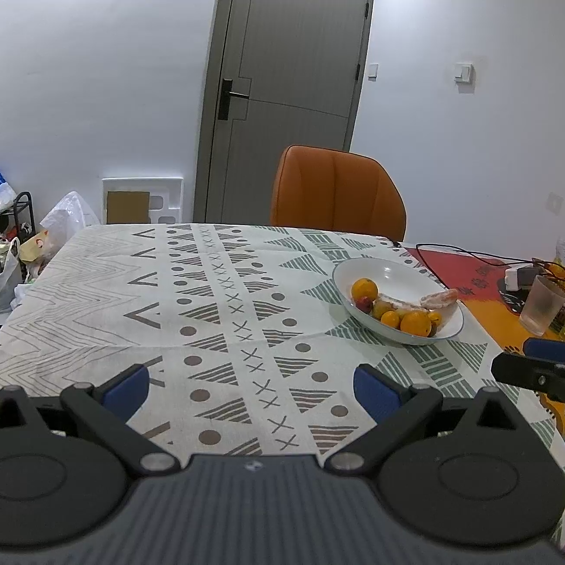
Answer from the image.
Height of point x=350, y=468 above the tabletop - 18.2 cm.
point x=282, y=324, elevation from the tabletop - 0.0 cm.
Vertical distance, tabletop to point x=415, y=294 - 1.5 cm.
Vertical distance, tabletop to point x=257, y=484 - 18.2 cm.
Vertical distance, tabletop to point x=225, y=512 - 18.4 cm.
